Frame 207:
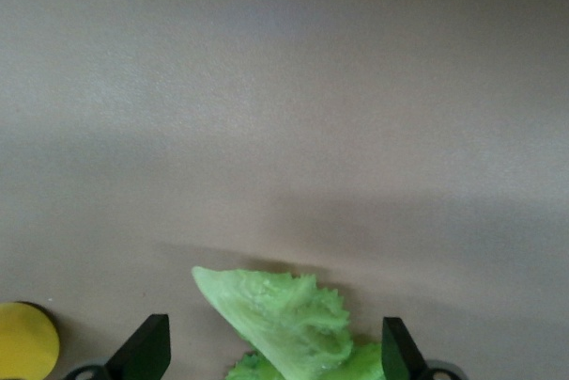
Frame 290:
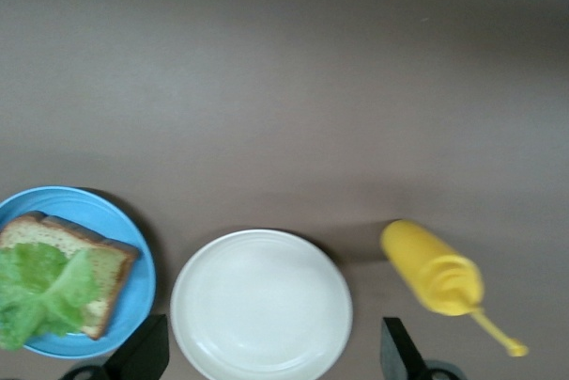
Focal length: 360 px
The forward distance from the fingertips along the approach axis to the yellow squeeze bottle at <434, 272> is 0.117 m.
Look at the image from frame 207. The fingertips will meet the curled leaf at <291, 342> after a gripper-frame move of 0.006 m to the right, 0.005 m down and 0.005 m back.
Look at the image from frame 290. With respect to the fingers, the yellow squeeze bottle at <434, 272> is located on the right.
